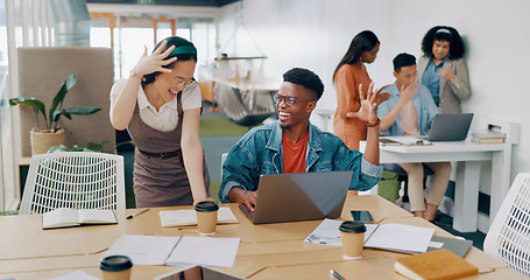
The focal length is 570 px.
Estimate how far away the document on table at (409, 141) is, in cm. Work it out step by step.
Edge pixels: (379, 140), (432, 142)
Actual size parallel to the image plane ≈ 37.5 cm
Size in pixels = √((432 - 379)² + (142 - 140)²) = 53 px
Depth = focal length × actual size / size in pixels = 570 × 37.5 / 53 = 403.3 cm
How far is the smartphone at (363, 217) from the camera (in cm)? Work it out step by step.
Edge pixels: (351, 216), (372, 217)
Actual size parallel to the image plane ≈ 8.0 cm
Size in pixels = √((372 - 351)² + (217 - 216)²) = 21 px
Depth = focal length × actual size / size in pixels = 570 × 8.0 / 21 = 217.1 cm
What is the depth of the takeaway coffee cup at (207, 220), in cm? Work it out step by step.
Edge pixels: (206, 200), (206, 235)
Actual size parallel to the image plane ≈ 11.8 cm
Size in pixels = 235 - 200 = 35 px
Depth = focal length × actual size / size in pixels = 570 × 11.8 / 35 = 192.2 cm
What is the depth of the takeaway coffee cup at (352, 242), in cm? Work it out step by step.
Edge pixels: (352, 220), (352, 259)
Actual size parallel to the image plane ≈ 11.6 cm
Size in pixels = 259 - 220 = 39 px
Depth = focal length × actual size / size in pixels = 570 × 11.6 / 39 = 169.5 cm
